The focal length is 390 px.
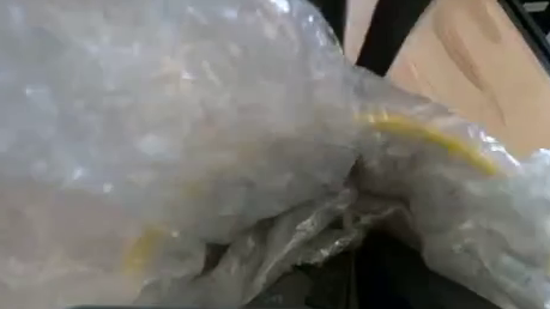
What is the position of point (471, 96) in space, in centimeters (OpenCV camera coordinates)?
(12.8, -3.8, 24.1)

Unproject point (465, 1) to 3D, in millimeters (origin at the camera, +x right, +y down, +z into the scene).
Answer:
(150, -120, 293)

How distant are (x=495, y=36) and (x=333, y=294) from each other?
11.11 inches

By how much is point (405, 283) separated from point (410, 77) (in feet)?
0.688

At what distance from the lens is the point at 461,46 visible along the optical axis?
0.266 m

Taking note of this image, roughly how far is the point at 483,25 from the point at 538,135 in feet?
0.333

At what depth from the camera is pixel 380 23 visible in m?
0.120

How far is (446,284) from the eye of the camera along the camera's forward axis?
0.063 meters

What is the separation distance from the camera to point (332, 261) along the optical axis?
75mm

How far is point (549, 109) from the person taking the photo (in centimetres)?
23.5

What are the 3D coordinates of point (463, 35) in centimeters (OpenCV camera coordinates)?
(13.8, -8.7, 27.3)

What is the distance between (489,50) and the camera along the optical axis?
0.867 ft

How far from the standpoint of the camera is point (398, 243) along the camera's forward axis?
0.083 meters

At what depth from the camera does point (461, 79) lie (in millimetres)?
249

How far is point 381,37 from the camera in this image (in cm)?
12.2
